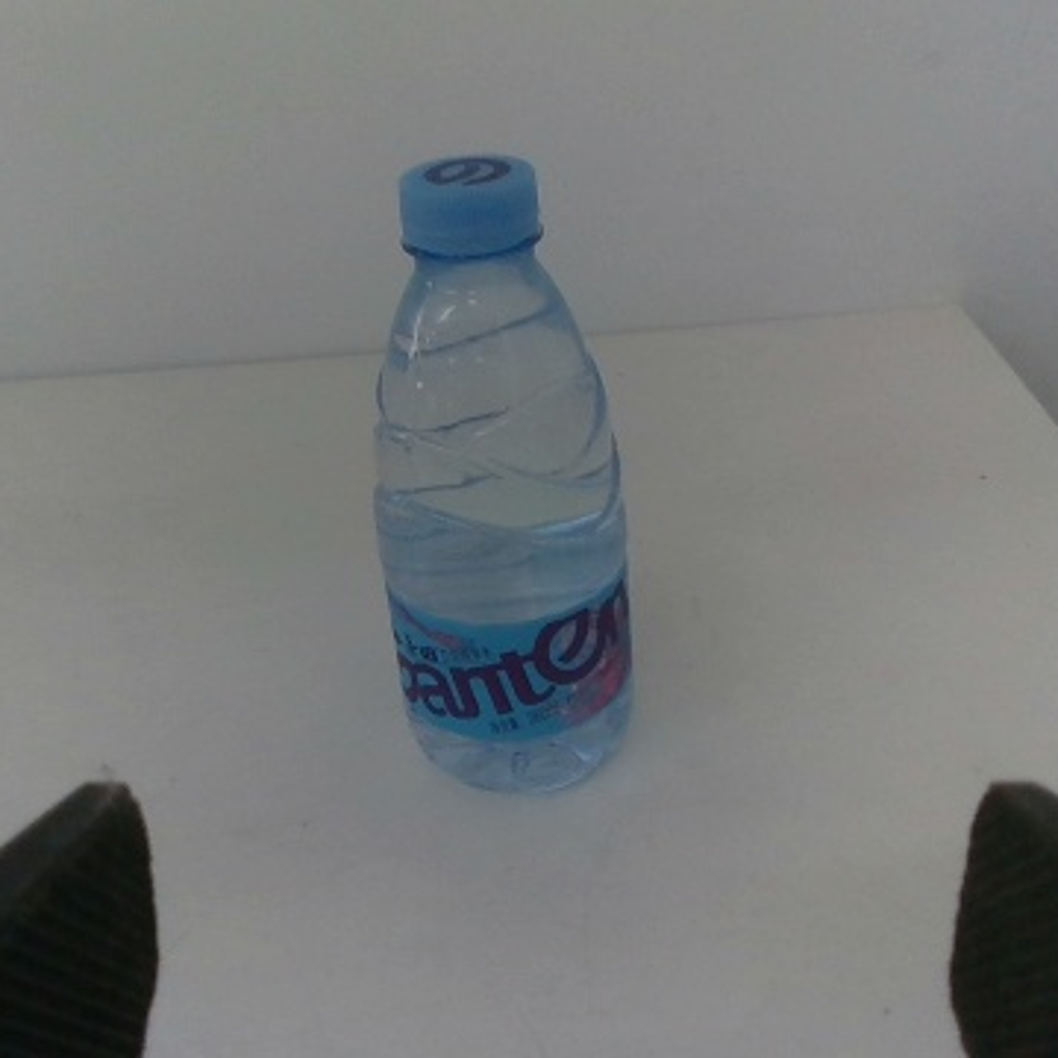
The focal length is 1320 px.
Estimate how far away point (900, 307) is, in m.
0.64
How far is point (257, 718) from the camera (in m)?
0.40
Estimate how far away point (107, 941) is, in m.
0.11
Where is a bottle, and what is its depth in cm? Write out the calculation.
Position in the image: (501, 530)
Opposite edges: (483, 156), (511, 790)
Span in the image = sqrt((511 - 483)^2 + (790 - 156)^2) = 635 px
Actual span: about 16.5 cm
Depth = focal length * actual span / span in the image = 1320 * 16.5 / 635 = 34.3 cm
